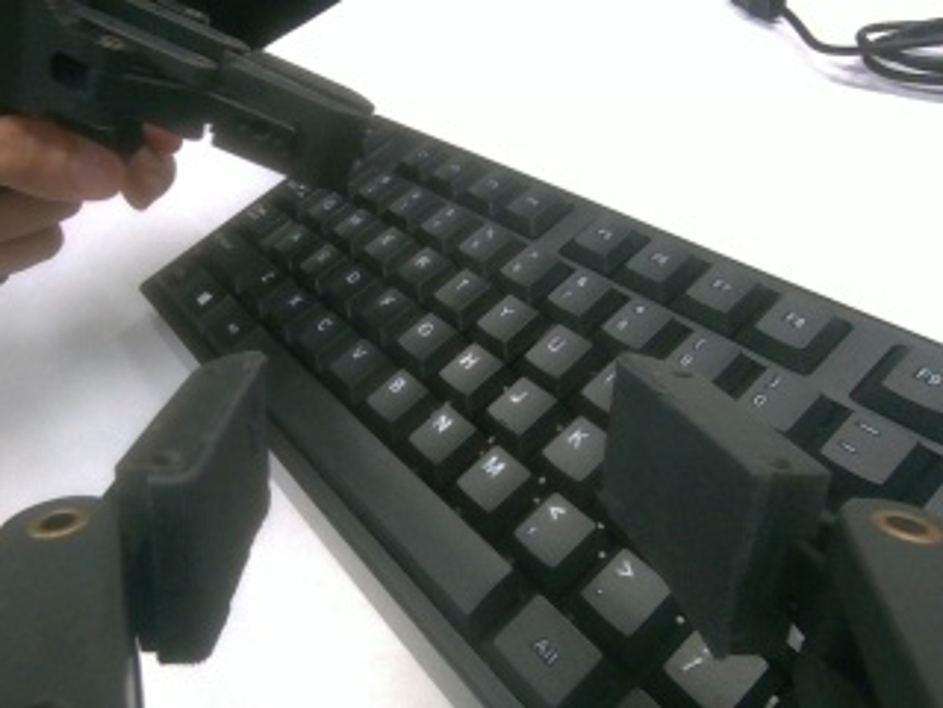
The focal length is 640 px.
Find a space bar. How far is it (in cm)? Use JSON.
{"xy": [455, 567], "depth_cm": 14.2}
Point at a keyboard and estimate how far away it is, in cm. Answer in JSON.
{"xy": [443, 296], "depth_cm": 19.5}
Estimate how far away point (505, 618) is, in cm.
13.5
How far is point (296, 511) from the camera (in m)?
0.185
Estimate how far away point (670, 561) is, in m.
0.082
